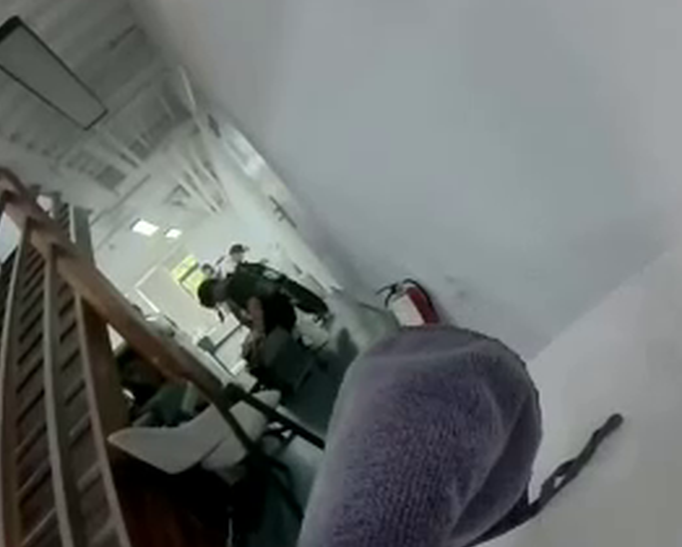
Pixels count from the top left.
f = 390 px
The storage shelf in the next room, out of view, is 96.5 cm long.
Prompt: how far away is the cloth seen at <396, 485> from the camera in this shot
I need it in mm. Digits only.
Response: 74

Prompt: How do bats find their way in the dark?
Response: Many bats make high-pitched calls and listen for the echoes that bounce back.

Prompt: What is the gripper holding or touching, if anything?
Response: A purplish-grey fuzzy cloth

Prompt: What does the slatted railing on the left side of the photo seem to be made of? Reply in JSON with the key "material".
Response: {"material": "wood"}

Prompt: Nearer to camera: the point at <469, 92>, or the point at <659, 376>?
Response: point at <659, 376>

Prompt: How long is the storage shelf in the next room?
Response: 96.5 cm

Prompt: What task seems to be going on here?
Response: It looks like someone is wiping or cleaning with a cloth, though the exact task isn't certain.

